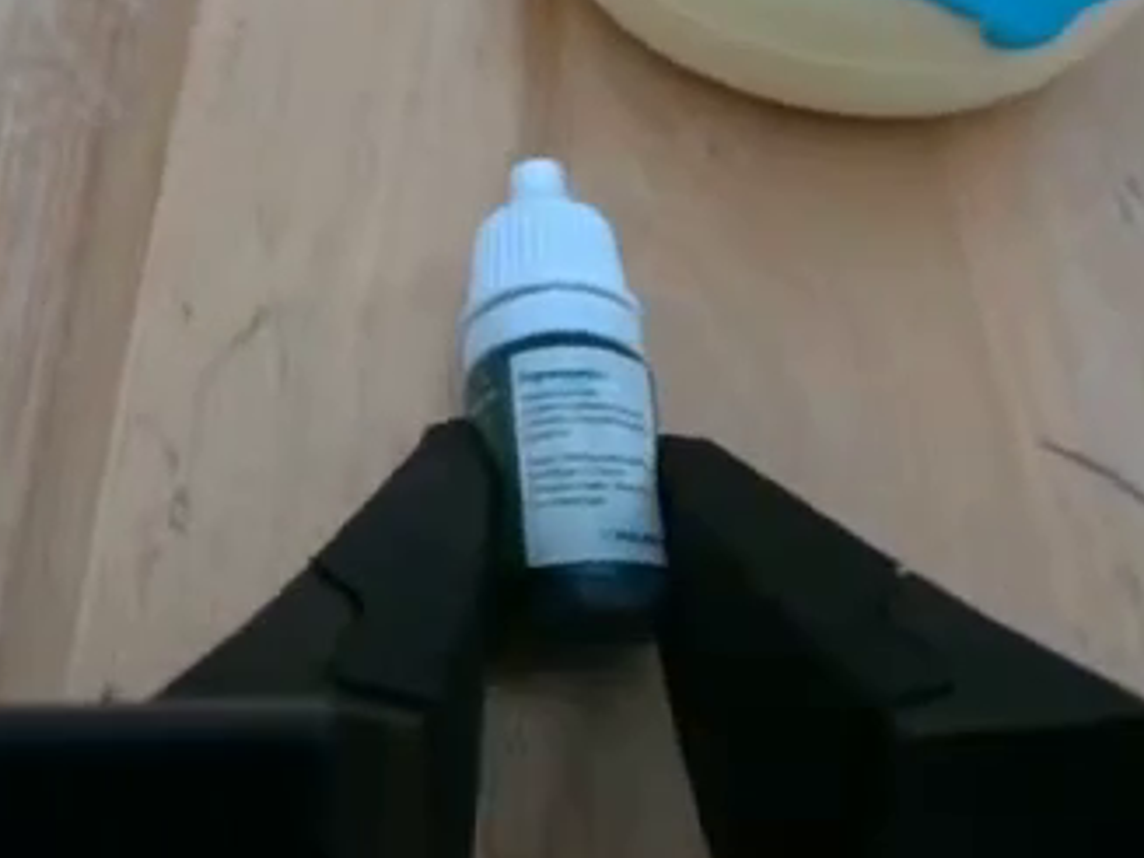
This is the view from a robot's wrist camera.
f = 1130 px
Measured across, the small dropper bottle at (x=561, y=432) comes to 0.7 inches.
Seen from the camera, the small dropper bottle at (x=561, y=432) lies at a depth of 3.9 inches.
